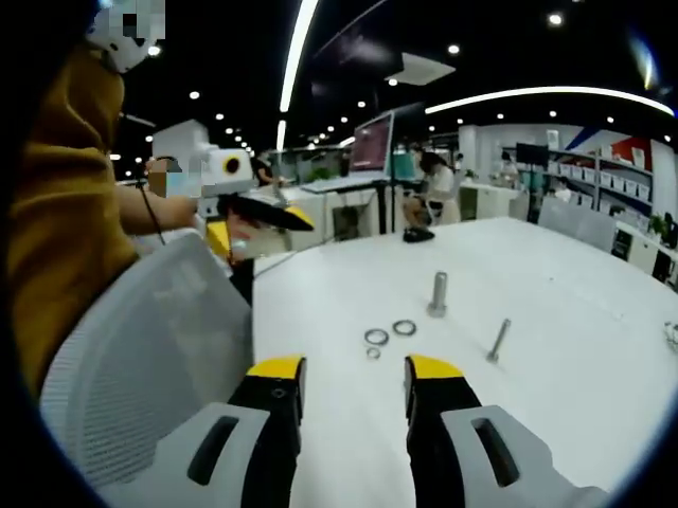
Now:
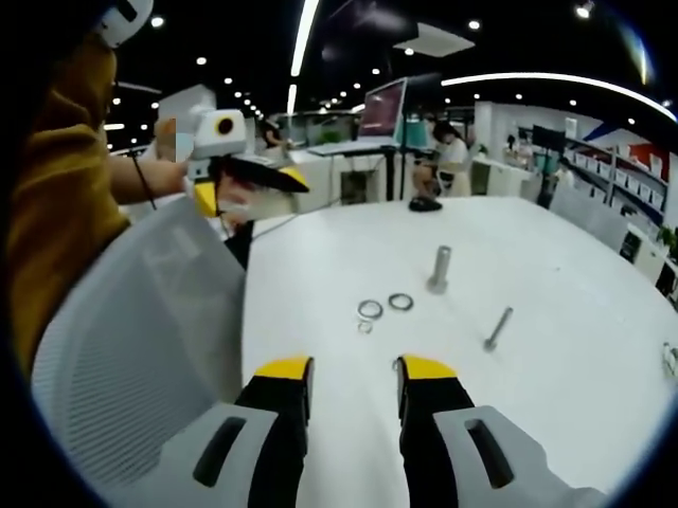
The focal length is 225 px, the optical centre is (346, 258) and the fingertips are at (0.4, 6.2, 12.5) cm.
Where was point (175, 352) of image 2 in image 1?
[188, 386]
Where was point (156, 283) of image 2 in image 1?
[166, 317]
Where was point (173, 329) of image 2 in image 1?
[185, 363]
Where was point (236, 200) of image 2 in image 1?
[242, 238]
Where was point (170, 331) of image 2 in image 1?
[182, 365]
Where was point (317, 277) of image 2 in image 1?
[322, 311]
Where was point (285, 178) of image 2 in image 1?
[289, 216]
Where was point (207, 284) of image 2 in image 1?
[214, 320]
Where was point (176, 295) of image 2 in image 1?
[187, 329]
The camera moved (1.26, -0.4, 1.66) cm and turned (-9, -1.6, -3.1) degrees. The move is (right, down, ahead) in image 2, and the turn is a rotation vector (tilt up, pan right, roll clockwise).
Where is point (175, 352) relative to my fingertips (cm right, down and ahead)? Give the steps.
In image 1: (188, 386)
Lens distortion: too large to triangulate
Depth: about 15.5 cm
Right of the camera: about -16.4 cm
Down from the camera: about 9.0 cm
From the fingertips = (right, down, depth) - fingertips = (-16.4, 9.0, 15.5) - (0.4, 6.2, 12.5) = (-16.8, 2.8, 3.0) cm
Would the fingertips close on that exact spot? no
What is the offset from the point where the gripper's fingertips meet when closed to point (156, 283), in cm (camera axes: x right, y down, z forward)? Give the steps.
In image 1: (166, 317)
Lens distortion: too large to triangulate
Depth: about 16.7 cm
Right of the camera: about -19.3 cm
Down from the camera: about 2.5 cm
From the fingertips = (right, down, depth) - fingertips = (-19.3, 2.5, 16.7) - (0.4, 6.2, 12.5) = (-19.7, -3.7, 4.2) cm
Would the fingertips close on that exact spot? no
